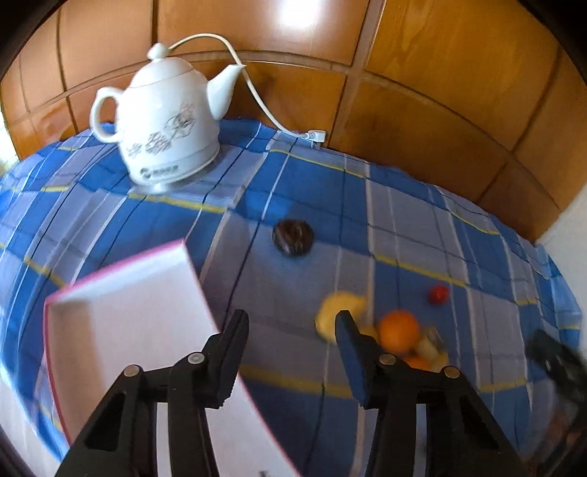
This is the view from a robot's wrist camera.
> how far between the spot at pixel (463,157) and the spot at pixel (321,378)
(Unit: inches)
18.9 in.
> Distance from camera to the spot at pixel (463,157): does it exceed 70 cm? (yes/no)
No.
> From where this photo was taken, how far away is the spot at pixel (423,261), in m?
0.268 m.
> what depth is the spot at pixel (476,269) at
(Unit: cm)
28.2 cm.
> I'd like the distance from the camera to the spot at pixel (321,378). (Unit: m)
0.171 m.
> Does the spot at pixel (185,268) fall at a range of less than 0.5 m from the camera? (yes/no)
Yes.
